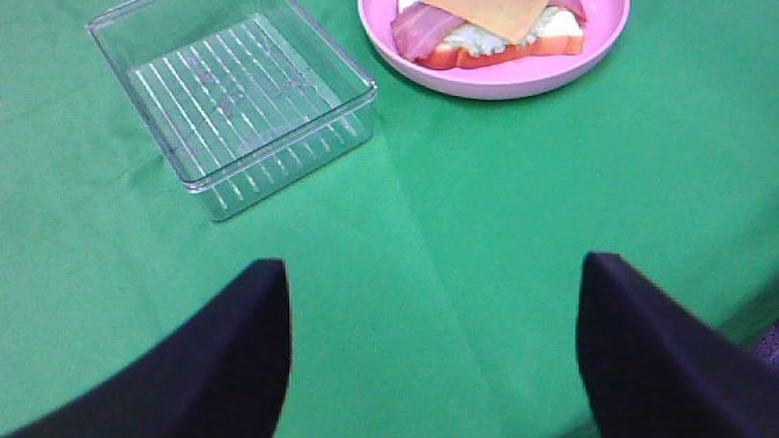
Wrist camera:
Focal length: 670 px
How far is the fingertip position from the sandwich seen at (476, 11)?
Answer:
403 mm.
